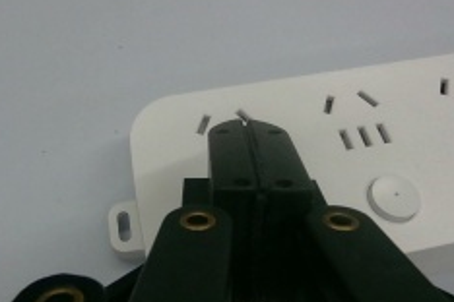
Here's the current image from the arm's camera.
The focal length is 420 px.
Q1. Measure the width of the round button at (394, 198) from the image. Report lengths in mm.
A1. 15 mm

